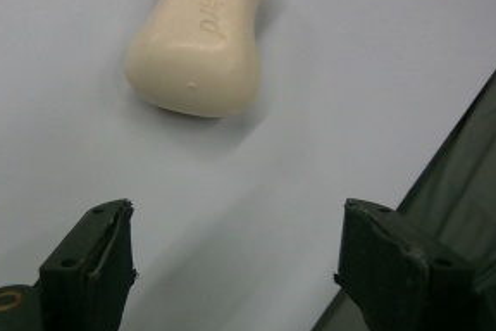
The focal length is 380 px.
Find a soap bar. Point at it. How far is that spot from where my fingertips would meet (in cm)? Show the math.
Where the fingertips would meet: pixel (238, 223), depth ≈ 11.4 cm
Soap bar: pixel (200, 50), depth ≈ 12.9 cm
Forward = object depth − fingertip depth = 12.9 − 11.4 = 1.5 cm
Right of the fingertips ≈ -1.2 cm
Down from the fingertips ≈ -5.8 cm
Straight-line distance = √(forward² + right² + down²) = √(1.5² + (-1.2)² + (-5.8)²) = 6.1 cm
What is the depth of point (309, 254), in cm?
14.1
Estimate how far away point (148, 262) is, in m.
0.13
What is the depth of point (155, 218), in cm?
13.6
